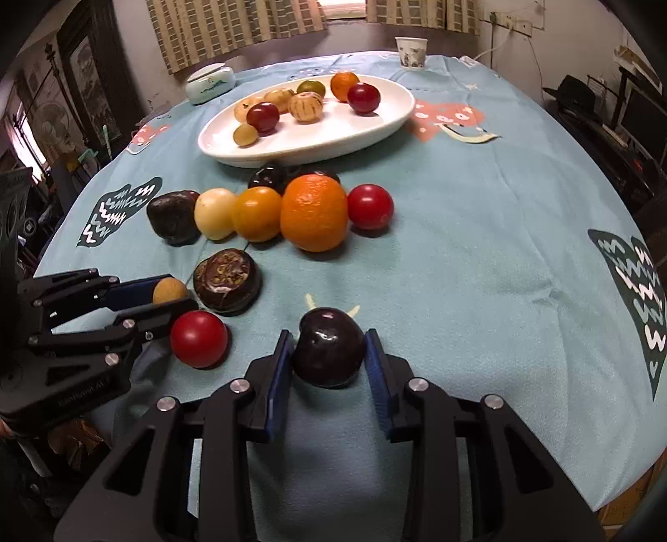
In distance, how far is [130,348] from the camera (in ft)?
0.293

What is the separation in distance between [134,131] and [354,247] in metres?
1.675

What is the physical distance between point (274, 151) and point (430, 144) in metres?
0.151

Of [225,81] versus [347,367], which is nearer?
[347,367]

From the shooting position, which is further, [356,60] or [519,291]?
[356,60]

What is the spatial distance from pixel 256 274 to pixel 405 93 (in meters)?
0.266

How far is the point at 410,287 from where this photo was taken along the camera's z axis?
13.8 centimetres

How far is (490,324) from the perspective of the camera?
0.114 metres

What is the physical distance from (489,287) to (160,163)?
0.430 meters

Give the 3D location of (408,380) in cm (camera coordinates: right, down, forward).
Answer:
(2.7, 3.7, 7.8)

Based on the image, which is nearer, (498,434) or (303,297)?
(498,434)

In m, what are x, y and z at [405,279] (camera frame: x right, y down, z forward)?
(0.043, 0.004, 0.142)

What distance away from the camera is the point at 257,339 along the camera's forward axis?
0.132 m

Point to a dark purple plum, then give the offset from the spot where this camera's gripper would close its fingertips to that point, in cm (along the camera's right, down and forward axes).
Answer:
(327, 347), offset (-0.2, -0.5, -2.4)

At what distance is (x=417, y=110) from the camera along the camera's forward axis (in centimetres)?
26.7

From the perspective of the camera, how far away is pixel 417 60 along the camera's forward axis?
0.388 metres

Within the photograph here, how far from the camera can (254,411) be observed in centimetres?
6.8

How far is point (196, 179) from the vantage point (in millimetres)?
243
